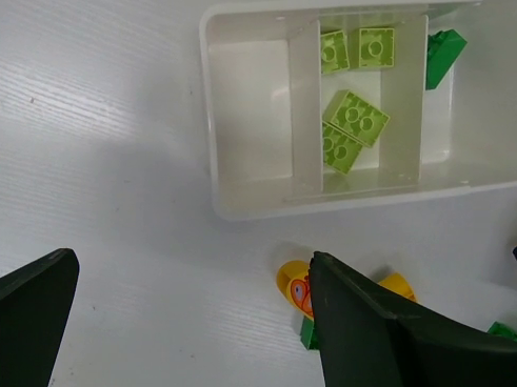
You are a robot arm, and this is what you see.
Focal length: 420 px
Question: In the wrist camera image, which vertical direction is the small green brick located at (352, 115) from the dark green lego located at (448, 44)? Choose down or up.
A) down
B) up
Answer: A

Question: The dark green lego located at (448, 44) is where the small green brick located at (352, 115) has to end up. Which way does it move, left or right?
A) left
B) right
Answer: B

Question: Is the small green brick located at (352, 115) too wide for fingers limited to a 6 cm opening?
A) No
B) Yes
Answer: A

